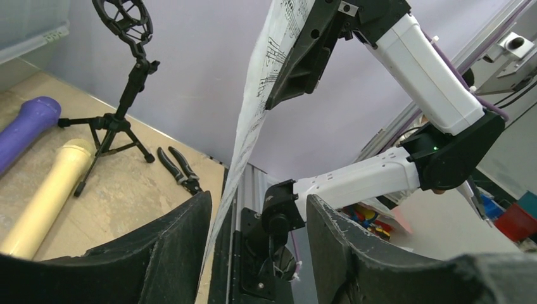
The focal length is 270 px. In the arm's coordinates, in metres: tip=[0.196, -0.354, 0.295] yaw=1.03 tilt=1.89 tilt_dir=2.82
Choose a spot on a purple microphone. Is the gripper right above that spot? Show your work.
Purple microphone: at (25, 126)
Spot straight below the gripper: below the picture
Offset right in the picture ≈ -0.266 m
Offset up in the picture ≈ 0.247 m
Picture right, in the arm's axes = (cos(yaw), sin(yaw)) = (cos(1.03), sin(1.03)) = (0.515, 0.857)
Picture up, in the arm's axes = (-sin(yaw), cos(yaw)) = (-0.857, 0.515)
Move = offset right · picture right + offset up · picture up = -0.266 · (0.515, 0.857) + 0.247 · (-0.857, 0.515) = (-0.349, -0.101) m
Target = tip + move = (0.196, -0.354) + (-0.349, -0.101) = (-0.153, -0.455) m
Distance to move = √((-0.349)² + (-0.101)²) = 0.363 m
Lined up (within 0.02 m)? 0.363 ≥ 0.02, so no
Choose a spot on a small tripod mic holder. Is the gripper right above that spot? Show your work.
Small tripod mic holder: at (120, 107)
Spot straight below the gripper: below the picture
Offset right in the picture ≈ -0.173 m
Offset up in the picture ≈ 0.292 m
Picture right, in the arm's axes = (cos(yaw), sin(yaw)) = (cos(1.03), sin(1.03)) = (0.515, 0.857)
Picture up, in the arm's axes = (-sin(yaw), cos(yaw)) = (-0.857, 0.515)
Move = offset right · picture right + offset up · picture up = -0.173 · (0.515, 0.857) + 0.292 · (-0.857, 0.515) = (-0.339, 0.002) m
Target = tip + move = (0.196, -0.354) + (-0.339, 0.002) = (-0.143, -0.352) m
Distance to move = √((-0.339)² + 0.002²) = 0.339 m
Lined up (within 0.02 m)? 0.339 ≥ 0.02, so no
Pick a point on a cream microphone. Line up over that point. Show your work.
Cream microphone: at (47, 196)
Spot straight below the gripper: below the picture
Offset right in the picture ≈ -0.170 m
Offset up in the picture ≈ 0.159 m
Picture right, in the arm's axes = (cos(yaw), sin(yaw)) = (cos(1.03), sin(1.03)) = (0.515, 0.857)
Picture up, in the arm's axes = (-sin(yaw), cos(yaw)) = (-0.857, 0.515)
Move = offset right · picture right + offset up · picture up = -0.170 · (0.515, 0.857) + 0.159 · (-0.857, 0.515) = (-0.224, -0.064) m
Target = tip + move = (0.196, -0.354) + (-0.224, -0.064) = (-0.028, -0.418) m
Distance to move = √((-0.224)² + (-0.064)²) = 0.233 m
Lined up already (within 0.02 m)? 0.233 ≥ 0.02, so no
